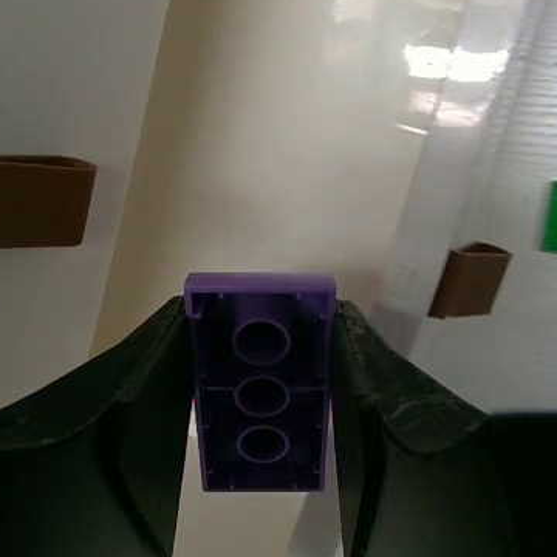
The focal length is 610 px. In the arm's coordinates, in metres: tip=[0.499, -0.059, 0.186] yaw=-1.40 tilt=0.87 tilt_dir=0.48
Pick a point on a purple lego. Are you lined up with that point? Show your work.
Purple lego: at (260, 327)
Where the gripper would land if lowered vertically: (263, 312)
Error right in the image ≈ 0.005 m
Error up in the image ≈ -0.001 m
Image right, in the arm's axes = (cos(yaw), sin(yaw)) = (cos(-1.40), sin(-1.40)) = (0.170, -0.985)
Image up, in the arm's axes = (-sin(yaw), cos(yaw)) = (0.985, 0.170)
Move = error right × image right + error up × image up = 0.005 × (0.170, -0.985) + (-0.001) × (0.985, 0.170) = (0.000, -0.005) m
Goal = tip + move = (0.499, -0.059) + (0.000, -0.005) = (0.499, -0.064) m
Length of the move = √(0.000² + (-0.005)²) = 0.005 m
Lined up (within 0.02 m)? 0.005 < 0.02, so yes
